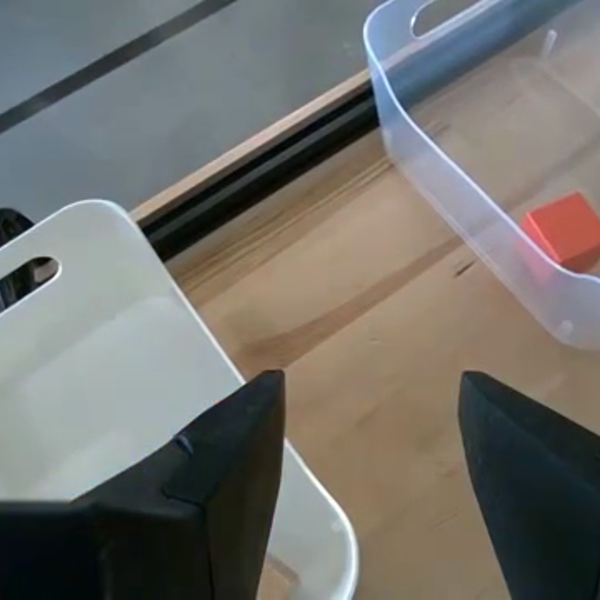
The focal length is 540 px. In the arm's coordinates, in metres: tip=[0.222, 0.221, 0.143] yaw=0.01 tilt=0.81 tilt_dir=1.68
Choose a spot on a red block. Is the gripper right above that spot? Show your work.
Red block: at (564, 225)
Going straight down, the gripper lands at: (392, 493)
Gap right in the picture ≈ 0.089 m
Gap up in the picture ≈ 0.117 m
Picture right, in the arm's axes = (cos(yaw), sin(yaw)) = (cos(0.01), sin(0.01)) = (1.000, 0.010)
Picture up, in the arm's axes = (-sin(yaw), cos(yaw)) = (-0.010, 1.000)
Move = gap right × picture right + gap up × picture up = 0.089 × (1.000, 0.010) + 0.117 × (-0.010, 1.000) = (0.088, 0.118) m
Goal = tip + move = (0.222, 0.221) + (0.088, 0.118) = (0.310, 0.339) m
Distance to move = √(0.088² + 0.118²) = 0.147 m
Lined up (within 0.02 m)? 0.147 ≥ 0.02, so no
